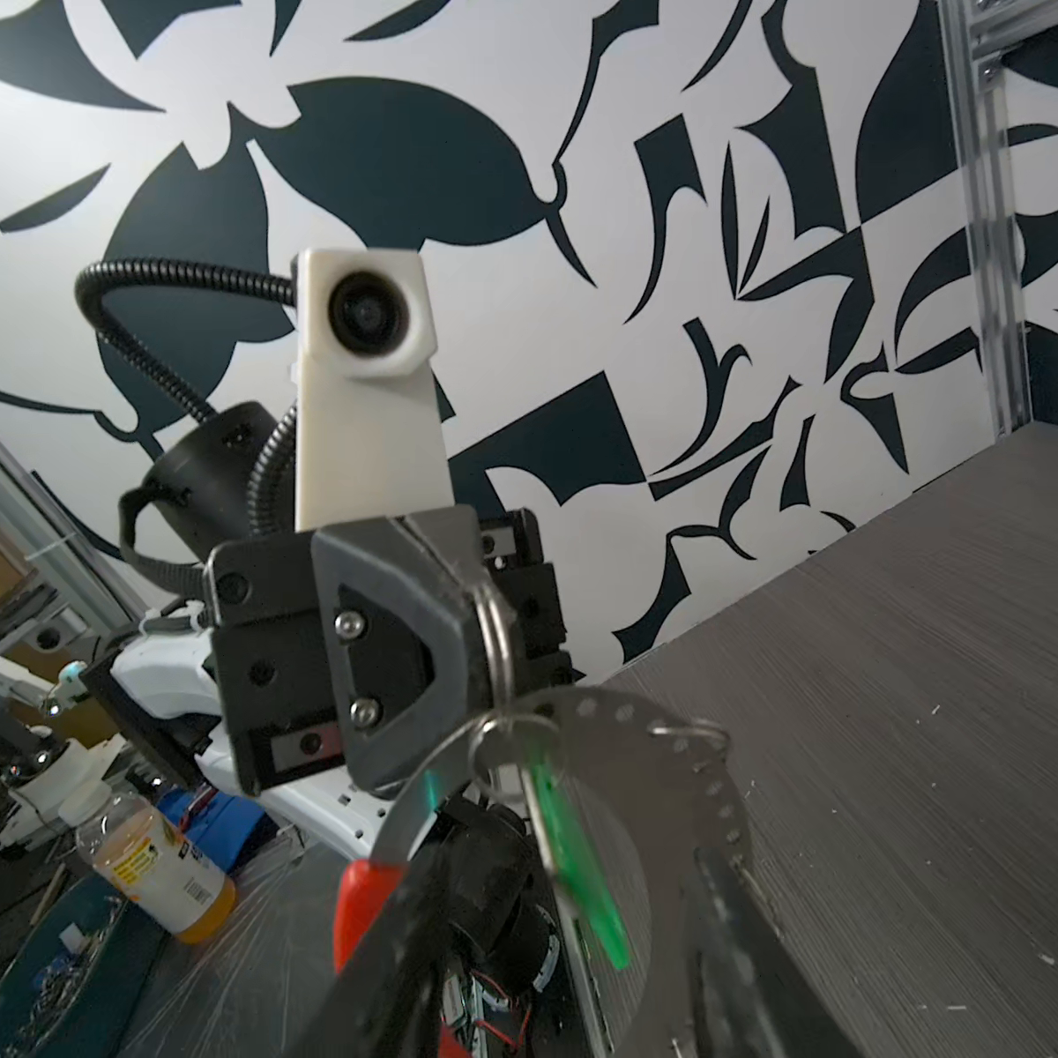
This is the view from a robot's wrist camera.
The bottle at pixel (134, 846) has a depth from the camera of 23.2 in.
